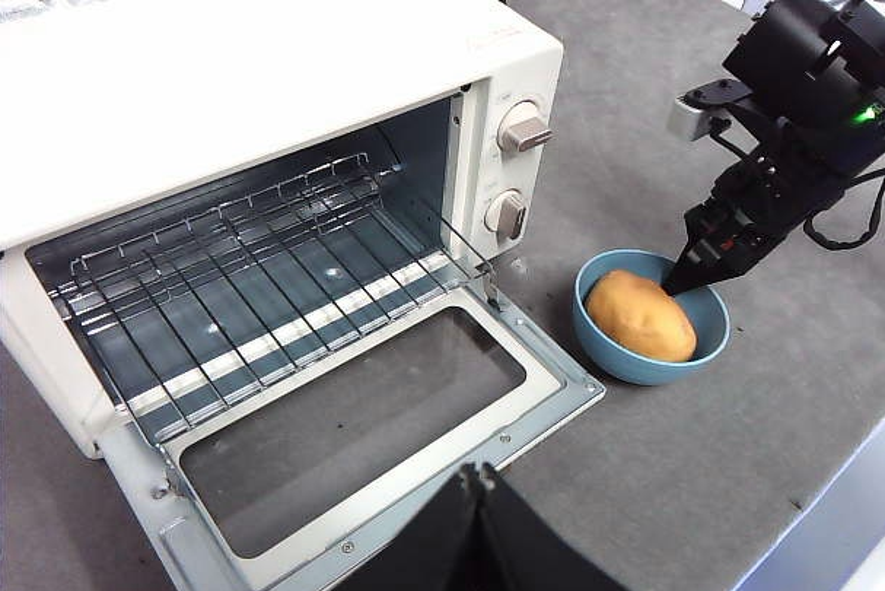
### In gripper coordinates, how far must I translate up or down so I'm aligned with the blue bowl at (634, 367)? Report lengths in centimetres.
In the gripper's own frame, the vertical correction needed to align with the blue bowl at (634, 367) is 11.1 cm down.

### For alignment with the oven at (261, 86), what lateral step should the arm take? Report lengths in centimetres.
I'd say 11.9 cm to the left.

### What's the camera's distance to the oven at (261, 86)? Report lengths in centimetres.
About 36.5 cm from the camera.

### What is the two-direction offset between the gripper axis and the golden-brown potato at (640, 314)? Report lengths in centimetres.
To center the golden-brown potato at (640, 314) on the tool axis, the gripper moves 12.8 cm to the right and 8.4 cm down.

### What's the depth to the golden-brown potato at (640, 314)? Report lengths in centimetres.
It's 51.8 cm away.

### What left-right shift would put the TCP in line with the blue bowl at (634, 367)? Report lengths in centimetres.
Around 11.6 cm to the right.

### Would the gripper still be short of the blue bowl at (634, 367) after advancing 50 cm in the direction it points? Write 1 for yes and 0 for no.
0

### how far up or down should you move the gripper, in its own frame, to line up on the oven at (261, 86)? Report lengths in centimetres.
Approximately 7.9 cm up.

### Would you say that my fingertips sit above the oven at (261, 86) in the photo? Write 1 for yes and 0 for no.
0.

